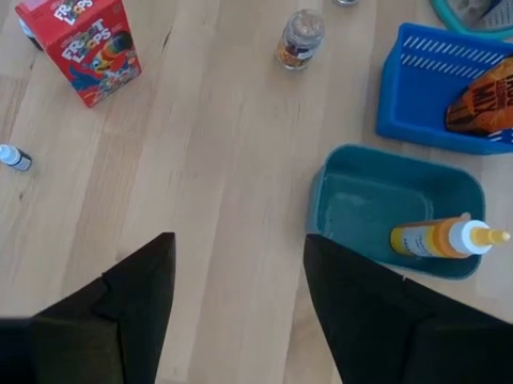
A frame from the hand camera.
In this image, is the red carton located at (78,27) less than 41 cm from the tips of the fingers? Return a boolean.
true
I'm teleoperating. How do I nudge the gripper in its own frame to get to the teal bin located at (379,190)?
The TCP reaches the teal bin located at (379,190) after a tool-frame translation of 6.8 in right, 3.0 in down and 10.1 in forward.
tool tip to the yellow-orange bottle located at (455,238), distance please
The fingertips are 10.0 in from the yellow-orange bottle located at (455,238).
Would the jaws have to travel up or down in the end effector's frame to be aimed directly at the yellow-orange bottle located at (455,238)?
For pointing at the yellow-orange bottle located at (455,238), the required vertical shift in the end effector's frame is down.
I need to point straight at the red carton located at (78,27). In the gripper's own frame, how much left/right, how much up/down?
Aligning the claw with the red carton located at (78,27) in the gripper's own frame takes 4.5 in left and 3.2 in up.
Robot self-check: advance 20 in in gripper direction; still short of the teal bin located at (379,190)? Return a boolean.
false
